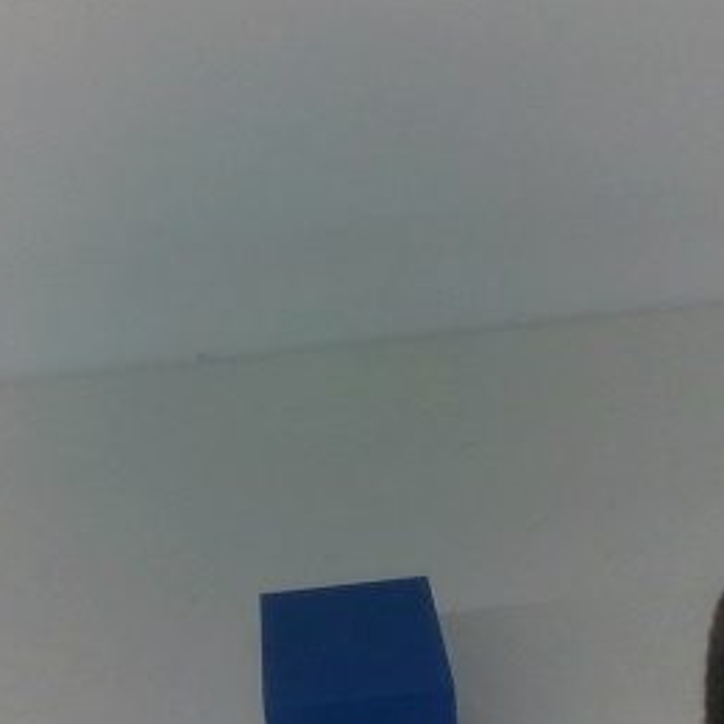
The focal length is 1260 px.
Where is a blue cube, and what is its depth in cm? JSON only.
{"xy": [357, 680], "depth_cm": 32.3}
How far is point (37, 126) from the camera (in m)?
0.599
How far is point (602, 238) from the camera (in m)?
0.631
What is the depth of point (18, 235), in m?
0.622
